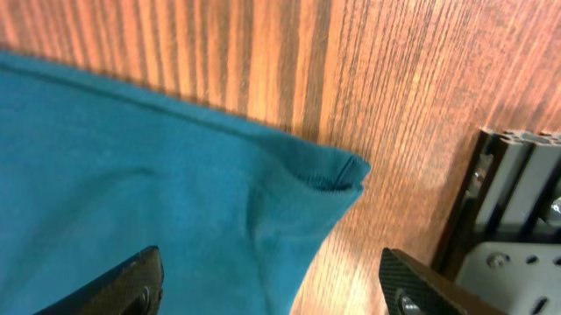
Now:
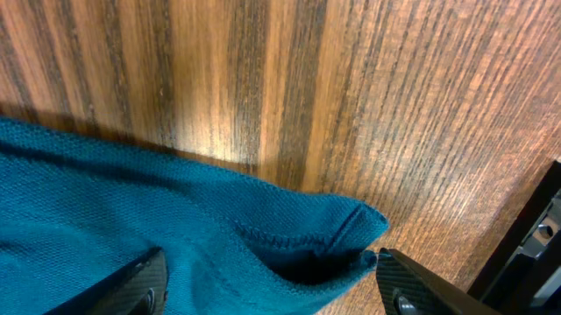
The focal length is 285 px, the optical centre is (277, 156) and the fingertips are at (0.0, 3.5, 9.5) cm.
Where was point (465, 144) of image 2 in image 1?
[417, 117]
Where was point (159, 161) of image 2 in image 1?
[239, 122]
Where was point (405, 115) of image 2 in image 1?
[376, 97]
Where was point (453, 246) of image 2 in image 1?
[423, 193]
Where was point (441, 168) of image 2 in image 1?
[404, 133]
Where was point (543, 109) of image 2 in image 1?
[463, 95]
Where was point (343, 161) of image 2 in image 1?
[341, 126]
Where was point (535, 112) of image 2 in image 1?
[458, 97]
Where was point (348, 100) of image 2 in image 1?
[342, 88]
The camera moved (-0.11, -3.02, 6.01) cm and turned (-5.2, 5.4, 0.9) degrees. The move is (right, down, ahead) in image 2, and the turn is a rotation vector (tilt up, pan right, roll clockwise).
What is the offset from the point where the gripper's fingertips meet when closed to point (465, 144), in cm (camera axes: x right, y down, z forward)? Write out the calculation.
Same point in image 1: (417, 117)
Lens distortion: small
With the camera's turn undone = (417, 117) rotated by (5.2, -5.4, -0.9) degrees = (386, 90)
Parallax in x = 386 - 465 = -79 px
Pixels from centre = 386 - 277 = 109 px
Depth = (focal length * move right - pixels from centre * move ahead) / parallax = (285 * (-0.11) - 109 * 6.01) / (-79) = (-31.35 - 655.09) / (-79) = -686.44 / (-79) = 8.7 cm
Right of the camera = (x - centre x) * depth / focal length = (465 - 277) * 8.7 / 285 = 5.7 cm
Down from the camera = (y - centre y) * depth / focal length = (144 - 156) * 8.7 / 285 = -0.4 cm
Offset = (right, down, depth) - fingertips = (5.7, -0.4, 8.7) - (0.0, 3.5, 9.5) = (5.7, -3.9, -0.8) cm
Would closing now pinch that exact spot? no
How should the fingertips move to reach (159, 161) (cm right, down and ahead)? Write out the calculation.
Same point in image 1: (239, 122)
Lens distortion: small
With the camera's turn undone = (239, 122) rotated by (5.2, -5.4, -0.9) degrees = (210, 95)
Parallax in y = 95 - 161 = -66 px
Pixels from centre = 95 - 156 = -61 px
Depth = (focal length * move down - pixels from centre * move ahead) / parallax = (285 * (-3.02) - (-61) * 6.01) / (-66) = (-860.7 - (-366.61)) / (-66) = -494.09 / (-66) = 7.5 cm
Right of the camera = (x - centre x) * depth / focal length = (159 - 277) * 7.5 / 285 = -3.1 cm
Down from the camera = (y - centre y) * depth / focal length = (161 - 156) * 7.5 / 285 = 0.1 cm
Offset = (right, down, depth) - fingertips = (-3.1, 0.1, 7.5) - (0.0, 3.5, 9.5) = (-3.1, -3.4, -2.0) cm
Would closing now pinch that exact spot? no
